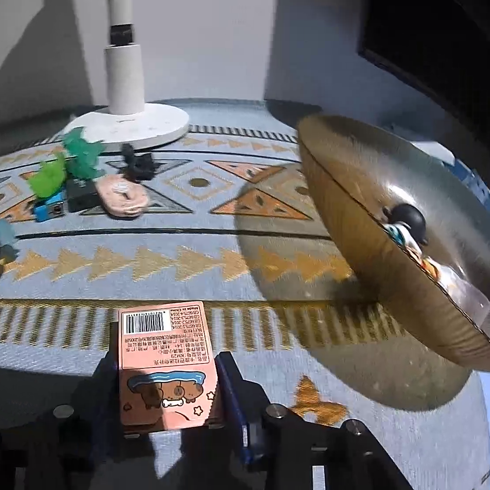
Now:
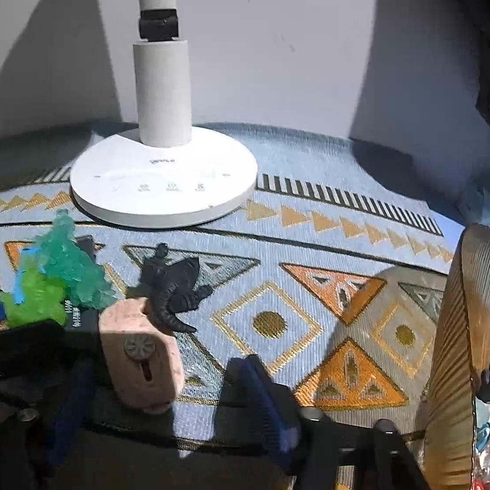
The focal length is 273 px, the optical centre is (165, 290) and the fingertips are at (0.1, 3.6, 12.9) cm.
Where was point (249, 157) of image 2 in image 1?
[184, 114]
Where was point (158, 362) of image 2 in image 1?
[132, 192]
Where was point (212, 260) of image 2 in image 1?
[160, 161]
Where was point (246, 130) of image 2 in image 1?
[184, 102]
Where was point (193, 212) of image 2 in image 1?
[147, 139]
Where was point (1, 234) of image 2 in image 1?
[16, 172]
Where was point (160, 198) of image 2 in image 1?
[126, 135]
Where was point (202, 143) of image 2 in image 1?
[152, 109]
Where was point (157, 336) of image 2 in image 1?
[131, 184]
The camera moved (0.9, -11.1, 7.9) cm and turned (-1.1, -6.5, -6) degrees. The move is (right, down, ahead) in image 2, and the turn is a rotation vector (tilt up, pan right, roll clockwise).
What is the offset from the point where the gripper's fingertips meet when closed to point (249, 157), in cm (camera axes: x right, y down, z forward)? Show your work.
Match in image 1: (184, 114)
Lens distortion: too large to triangulate
Depth by eye ≈ 20.5 cm
Right of the camera ≈ 7.2 cm
Down from the camera ≈ -11.3 cm
Offset = (right, down, depth) - fingertips = (7.2, -11.3, 20.5) - (0.1, 3.6, 12.9) = (7.1, -14.9, 7.6) cm
Would the fingertips close on that exact spot? no
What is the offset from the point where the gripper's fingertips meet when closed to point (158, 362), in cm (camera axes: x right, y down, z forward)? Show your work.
Match in image 1: (132, 192)
Lens distortion: small
Without the rotation = (132, 192) rotated by (1.1, 6.5, 6) degrees = (174, 185)
Shift in y = 185 - 362 = -177 px
Pixels from centre = 185 - 290 = -105 px
Depth = (focal length × move down - pixels from centre × move ahead) / shift = (273 × (-11.1) - (-105) × 7.9) / (-177) = (-3030.3 - (-829.5)) / (-177) = -2200.8 / (-177) = 12.4 cm
Right of the camera = (x - centre x) × depth / focal length = (158 - 165) × 12.4 / 273 = -0.3 cm
Down from the camera = (y - centre y) × depth / focal length = (362 - 290) × 12.4 / 273 = 3.3 cm
Offset = (right, down, depth) - fingertips = (-0.3, 3.3, 12.4) - (0.1, 3.6, 12.9) = (-0.4, -0.3, -0.5) cm
Would the fingertips close on that exact spot? yes
